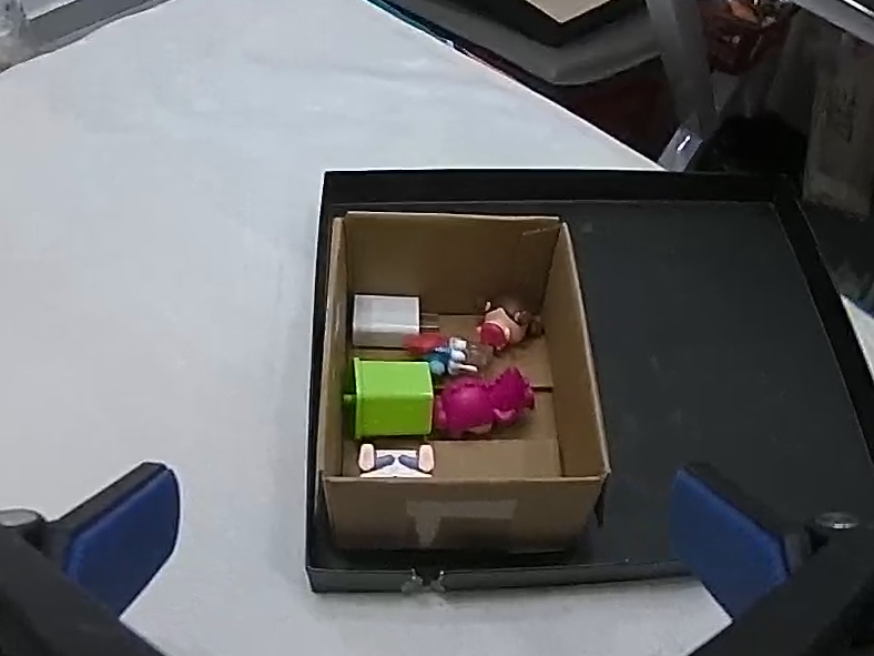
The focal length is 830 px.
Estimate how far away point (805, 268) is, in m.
0.643
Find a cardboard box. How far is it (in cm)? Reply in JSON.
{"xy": [520, 490], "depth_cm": 41.0}
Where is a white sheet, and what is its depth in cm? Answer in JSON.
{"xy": [89, 234], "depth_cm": 65.0}
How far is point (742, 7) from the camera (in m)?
0.921
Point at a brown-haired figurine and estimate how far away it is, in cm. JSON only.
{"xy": [507, 320], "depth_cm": 55.9}
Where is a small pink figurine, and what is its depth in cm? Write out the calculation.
Pixel: (477, 405)
Edges: (434, 416), (533, 393)
Size in the image = sqrt((533 - 434)^2 + (416 - 393)^2) = 102 px
Physical size ≈ 6.4 cm
Depth = focal length * physical size / size in the image = 830 * 6.4 / 102 = 52.1 cm
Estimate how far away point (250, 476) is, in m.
0.505
